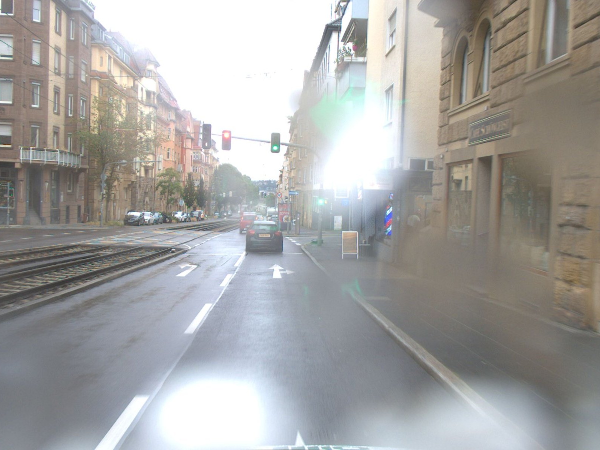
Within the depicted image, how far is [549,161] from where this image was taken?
36.9 feet

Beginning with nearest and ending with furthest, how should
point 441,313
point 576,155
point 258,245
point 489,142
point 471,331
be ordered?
point 471,331 → point 576,155 → point 441,313 → point 489,142 → point 258,245

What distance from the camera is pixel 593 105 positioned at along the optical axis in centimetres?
861

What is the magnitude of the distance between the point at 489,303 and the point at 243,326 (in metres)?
4.66

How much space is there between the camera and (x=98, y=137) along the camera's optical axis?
5372cm

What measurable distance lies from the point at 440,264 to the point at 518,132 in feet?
17.5

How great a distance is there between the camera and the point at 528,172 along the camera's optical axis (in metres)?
11.9

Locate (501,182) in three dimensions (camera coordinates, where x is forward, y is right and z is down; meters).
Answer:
(11.85, 3.92, -0.79)

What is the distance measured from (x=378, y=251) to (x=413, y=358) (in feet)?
59.9

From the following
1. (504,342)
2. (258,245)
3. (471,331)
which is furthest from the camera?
(258,245)

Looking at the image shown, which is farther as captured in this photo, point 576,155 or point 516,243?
point 516,243

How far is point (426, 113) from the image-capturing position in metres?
21.8

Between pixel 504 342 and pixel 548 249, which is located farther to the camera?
pixel 548 249

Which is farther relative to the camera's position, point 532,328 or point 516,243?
point 516,243

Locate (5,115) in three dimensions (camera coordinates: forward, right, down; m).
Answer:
(46.80, -22.99, -8.13)

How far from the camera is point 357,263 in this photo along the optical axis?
21946mm

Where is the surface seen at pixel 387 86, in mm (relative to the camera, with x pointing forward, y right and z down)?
(24221, 3487, -5262)

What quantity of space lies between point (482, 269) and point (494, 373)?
739 cm

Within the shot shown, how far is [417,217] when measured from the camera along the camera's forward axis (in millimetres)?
23252

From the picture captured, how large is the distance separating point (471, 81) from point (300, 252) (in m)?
16.0

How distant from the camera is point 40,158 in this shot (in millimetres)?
47570

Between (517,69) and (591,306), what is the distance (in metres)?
4.80

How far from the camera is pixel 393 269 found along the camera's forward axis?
1963cm
